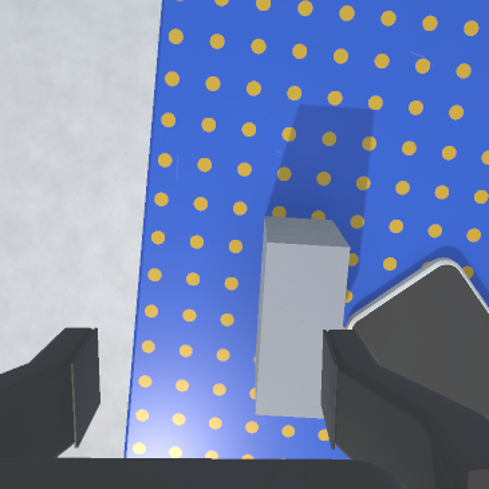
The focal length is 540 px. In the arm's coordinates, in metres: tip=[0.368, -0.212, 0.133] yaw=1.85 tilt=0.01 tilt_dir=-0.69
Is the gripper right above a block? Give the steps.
Block: at (298, 312)
Going straight down, the gripper lands at: (232, 233)
Offset right in the picture ≈ 0.033 m
Offset up in the picture ≈ -0.024 m
Picture right, in the arm's axes = (cos(yaw), sin(yaw)) = (cos(1.85), sin(1.85)) = (-0.276, 0.961)
Picture up, in the arm's axes = (-sin(yaw), cos(yaw)) = (-0.961, -0.276)
Move = offset right * picture right + offset up * picture up = 0.033 * (-0.276, 0.961) + (-0.024) * (-0.961, -0.276) = (0.014, 0.038) m
Target = tip + move = (0.368, -0.212) + (0.014, 0.038) = (0.382, -0.174) m
Distance to move = sqrt(0.014^2 + 0.038^2) = 0.040 m
Lined up (within 0.02 m)? 0.040 >= 0.02, so no
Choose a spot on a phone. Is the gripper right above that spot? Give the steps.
Phone: at (465, 358)
Going straight down, the gripper lands at: (232, 233)
Offset right in the picture ≈ 0.132 m
Offset up in the picture ≈ -0.069 m
Picture right, in the arm's axes = (cos(yaw), sin(yaw)) = (cos(1.85), sin(1.85)) = (-0.276, 0.961)
Picture up, in the arm's axes = (-sin(yaw), cos(yaw)) = (-0.961, -0.276)
Move = offset right * picture right + offset up * picture up = 0.132 * (-0.276, 0.961) + (-0.069) * (-0.961, -0.276) = (0.030, 0.146) m
Target = tip + move = (0.368, -0.212) + (0.030, 0.146) = (0.398, -0.066) m
Distance to move = sqrt(0.030^2 + 0.146^2) = 0.149 m
Lined up (within 0.02 m)? 0.149 >= 0.02, so no
